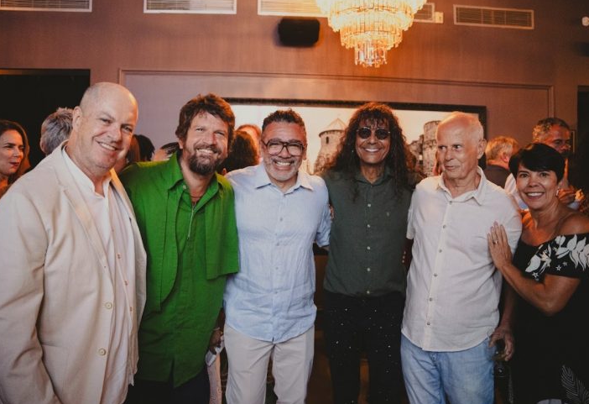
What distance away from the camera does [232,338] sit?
2216 millimetres

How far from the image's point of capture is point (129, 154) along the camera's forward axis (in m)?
2.82

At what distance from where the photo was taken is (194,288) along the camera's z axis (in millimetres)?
2057

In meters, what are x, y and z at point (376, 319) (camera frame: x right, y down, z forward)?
(0.45, 0.64, 2.31)

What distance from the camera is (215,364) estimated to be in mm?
2278

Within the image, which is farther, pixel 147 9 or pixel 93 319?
pixel 147 9

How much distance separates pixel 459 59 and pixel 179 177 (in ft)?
14.0

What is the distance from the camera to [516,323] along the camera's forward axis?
7.21ft

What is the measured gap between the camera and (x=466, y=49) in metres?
5.07

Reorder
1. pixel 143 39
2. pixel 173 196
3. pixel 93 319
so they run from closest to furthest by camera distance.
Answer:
pixel 93 319 → pixel 173 196 → pixel 143 39

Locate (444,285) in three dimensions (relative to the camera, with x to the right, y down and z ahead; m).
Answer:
(0.74, 0.41, 2.07)

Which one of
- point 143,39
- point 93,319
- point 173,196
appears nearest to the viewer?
point 93,319

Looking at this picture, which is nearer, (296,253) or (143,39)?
(296,253)

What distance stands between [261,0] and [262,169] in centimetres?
334

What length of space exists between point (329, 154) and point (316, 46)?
128 centimetres

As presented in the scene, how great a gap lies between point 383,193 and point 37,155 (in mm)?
7602

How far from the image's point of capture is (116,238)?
64.9 inches

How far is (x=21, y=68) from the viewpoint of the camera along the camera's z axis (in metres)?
4.78

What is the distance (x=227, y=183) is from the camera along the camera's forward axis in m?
2.30

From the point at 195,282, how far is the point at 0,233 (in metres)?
0.91

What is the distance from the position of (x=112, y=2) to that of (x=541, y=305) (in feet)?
16.7

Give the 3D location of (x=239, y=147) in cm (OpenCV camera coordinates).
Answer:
(-43, -43, 331)

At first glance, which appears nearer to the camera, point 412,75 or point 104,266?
point 104,266
